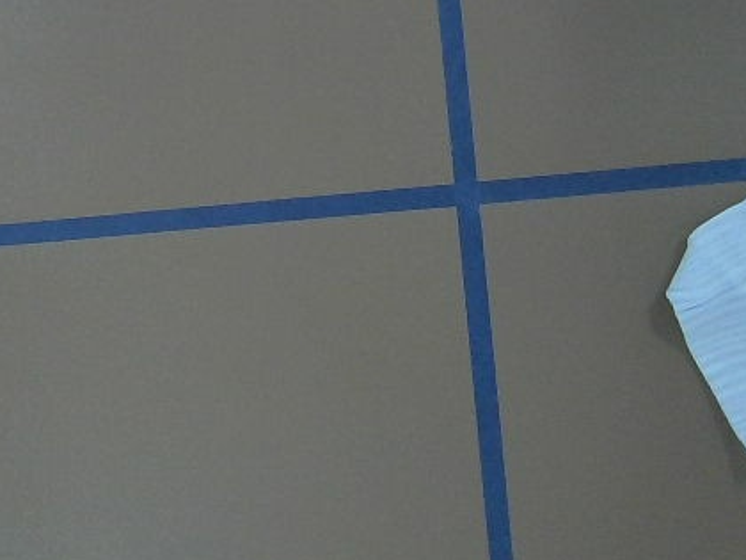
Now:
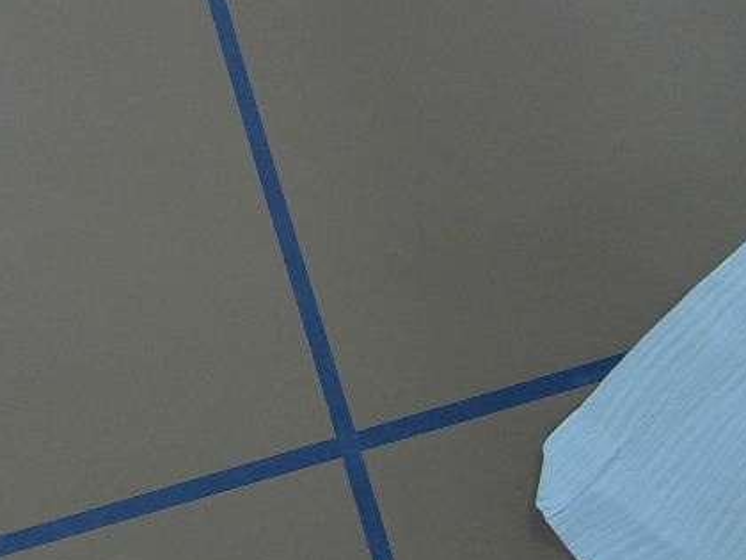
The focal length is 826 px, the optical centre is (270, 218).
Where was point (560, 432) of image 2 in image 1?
[713, 225]
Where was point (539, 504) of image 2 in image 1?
[670, 294]
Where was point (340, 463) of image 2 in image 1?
[453, 211]
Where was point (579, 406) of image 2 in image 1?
[741, 201]
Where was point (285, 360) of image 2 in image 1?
[413, 86]
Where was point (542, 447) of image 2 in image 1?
[689, 236]
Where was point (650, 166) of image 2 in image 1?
out of view
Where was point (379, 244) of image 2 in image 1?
out of view
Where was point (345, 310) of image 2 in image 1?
[495, 42]
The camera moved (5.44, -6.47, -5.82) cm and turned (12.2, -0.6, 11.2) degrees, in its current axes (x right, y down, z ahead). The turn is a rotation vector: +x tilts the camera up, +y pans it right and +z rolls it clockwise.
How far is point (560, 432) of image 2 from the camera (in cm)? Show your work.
In image 1: (713, 225)
Lens distortion: small
With the camera's turn undone = (713, 225) rotated by (-12.2, 0.6, -11.2) degrees = (740, 313)
Disparity in x = 740 − 560 = 180 px
Pixels from centre = 740 − 270 = 470 px
Depth = (focal length × move right − pixels from centre × move ahead) / disparity = (826 × 5.44 − 470 × (-5.82)) / 180 = (4493.44 − (-2735.4)) / 180 = 7228.84 / 180 = 40.2 cm
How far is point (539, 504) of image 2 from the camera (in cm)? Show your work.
In image 1: (670, 294)
Lens distortion: small
With the camera's turn undone = (670, 294) rotated by (-12.2, 0.6, -11.2) degrees = (719, 392)
Disparity in x = 719 − 539 = 180 px
Pixels from centre = 719 − 270 = 449 px
Depth = (focal length × move right − pixels from centre × move ahead) / disparity = (826 × 5.44 − 449 × (-5.82)) / 180 = (4493.44 − (-2613.18)) / 180 = 7106.62 / 180 = 39.5 cm
